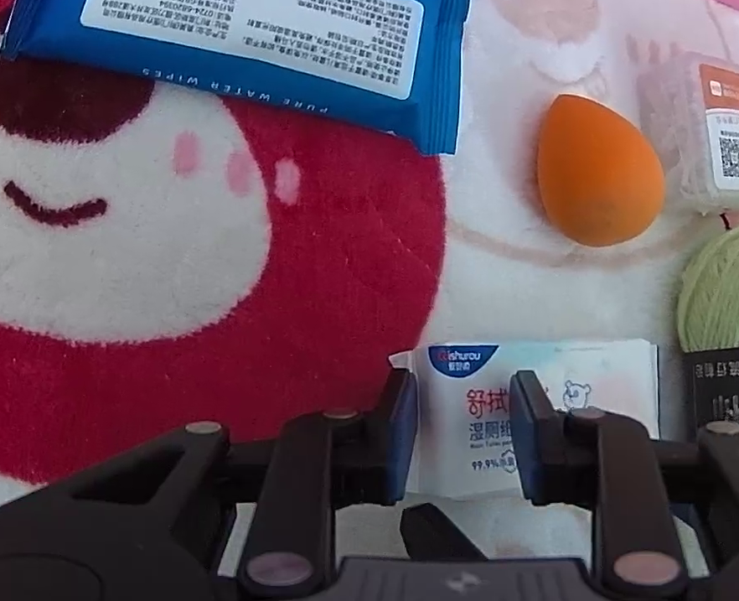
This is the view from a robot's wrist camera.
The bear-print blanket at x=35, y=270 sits 14.0 cm from the camera.
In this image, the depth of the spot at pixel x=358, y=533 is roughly 16.1 cm.
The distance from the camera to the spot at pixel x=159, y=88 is 15.3 cm.
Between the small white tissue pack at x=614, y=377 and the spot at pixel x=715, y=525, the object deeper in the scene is the small white tissue pack at x=614, y=377.
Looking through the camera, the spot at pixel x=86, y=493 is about 8.0 cm away.
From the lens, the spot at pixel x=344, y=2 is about 15.3 cm away.
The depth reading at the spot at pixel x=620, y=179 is 17.4 cm.
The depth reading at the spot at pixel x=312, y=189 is 16.9 cm.
